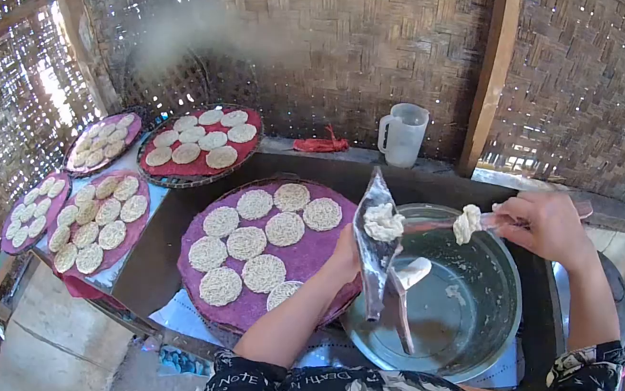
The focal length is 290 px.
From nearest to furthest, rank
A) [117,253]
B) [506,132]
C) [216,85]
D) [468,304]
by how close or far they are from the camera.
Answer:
1. [117,253]
2. [468,304]
3. [506,132]
4. [216,85]

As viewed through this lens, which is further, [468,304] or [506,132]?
[506,132]

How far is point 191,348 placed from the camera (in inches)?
23.88

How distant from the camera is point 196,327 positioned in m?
0.652

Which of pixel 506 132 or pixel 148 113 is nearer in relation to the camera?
pixel 506 132

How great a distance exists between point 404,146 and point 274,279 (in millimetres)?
545

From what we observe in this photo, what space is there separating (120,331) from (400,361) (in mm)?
1425

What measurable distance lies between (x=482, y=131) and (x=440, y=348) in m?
0.575

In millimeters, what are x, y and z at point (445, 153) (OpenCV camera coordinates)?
(439, -137, 887)

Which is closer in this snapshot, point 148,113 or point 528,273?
point 528,273

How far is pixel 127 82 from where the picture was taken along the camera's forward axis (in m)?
0.966

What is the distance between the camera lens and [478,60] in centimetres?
62.7

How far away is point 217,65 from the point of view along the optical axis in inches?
33.30

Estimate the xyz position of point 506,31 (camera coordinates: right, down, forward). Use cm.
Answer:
(42.9, -36.2, 46.5)

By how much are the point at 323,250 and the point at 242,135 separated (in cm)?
40.4

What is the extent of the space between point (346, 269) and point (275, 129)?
0.727m

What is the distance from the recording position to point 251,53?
792mm

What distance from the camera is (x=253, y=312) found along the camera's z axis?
479mm

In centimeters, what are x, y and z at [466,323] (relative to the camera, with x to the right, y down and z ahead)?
(38.7, 32.6, 61.4)

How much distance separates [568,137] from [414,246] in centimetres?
67.0

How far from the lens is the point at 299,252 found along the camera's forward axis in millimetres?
565

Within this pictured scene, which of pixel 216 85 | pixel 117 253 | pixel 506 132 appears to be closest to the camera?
pixel 117 253

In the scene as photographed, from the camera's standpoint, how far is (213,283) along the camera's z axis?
1.670 feet
